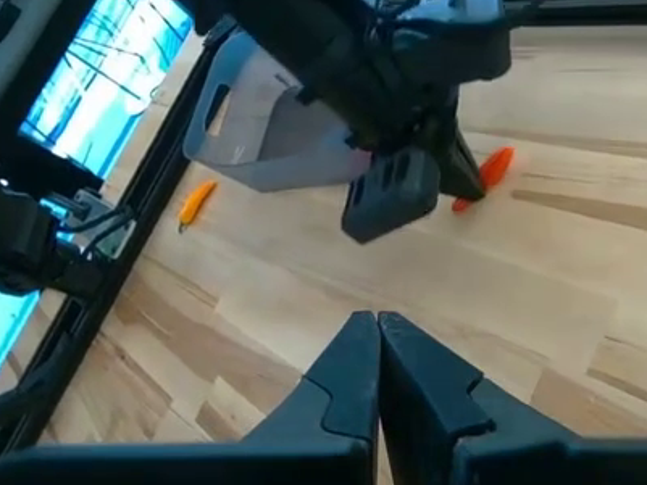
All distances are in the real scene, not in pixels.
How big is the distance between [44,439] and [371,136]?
0.528 m

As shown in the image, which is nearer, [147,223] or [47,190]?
[147,223]

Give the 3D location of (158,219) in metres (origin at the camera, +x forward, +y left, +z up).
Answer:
(0.628, 0.195, 0.027)

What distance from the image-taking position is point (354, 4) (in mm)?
279

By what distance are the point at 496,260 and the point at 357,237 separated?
0.359 feet

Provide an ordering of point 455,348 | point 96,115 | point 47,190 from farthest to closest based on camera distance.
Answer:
1. point 96,115
2. point 47,190
3. point 455,348

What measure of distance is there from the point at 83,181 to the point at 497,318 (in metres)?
0.771

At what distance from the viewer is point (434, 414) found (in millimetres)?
66

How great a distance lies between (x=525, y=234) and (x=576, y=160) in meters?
0.059

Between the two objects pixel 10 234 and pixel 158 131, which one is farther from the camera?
pixel 158 131

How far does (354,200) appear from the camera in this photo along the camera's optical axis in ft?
0.964

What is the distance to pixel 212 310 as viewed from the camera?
503 millimetres

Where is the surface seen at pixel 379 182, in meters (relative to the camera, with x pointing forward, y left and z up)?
(0.285, -0.031, 0.032)

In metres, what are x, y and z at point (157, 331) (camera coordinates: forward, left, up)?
(0.542, 0.170, -0.091)

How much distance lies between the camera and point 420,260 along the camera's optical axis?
382 millimetres

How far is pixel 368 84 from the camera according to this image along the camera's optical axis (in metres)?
0.292

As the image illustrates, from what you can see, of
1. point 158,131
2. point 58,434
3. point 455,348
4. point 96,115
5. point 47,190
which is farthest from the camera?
point 96,115

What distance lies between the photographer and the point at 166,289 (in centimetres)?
56.1

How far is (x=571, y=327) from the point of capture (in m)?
0.300

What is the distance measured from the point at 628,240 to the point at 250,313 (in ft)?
0.989

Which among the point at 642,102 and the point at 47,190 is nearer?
the point at 642,102

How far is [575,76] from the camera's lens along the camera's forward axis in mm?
362

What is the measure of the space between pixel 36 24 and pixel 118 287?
456 mm
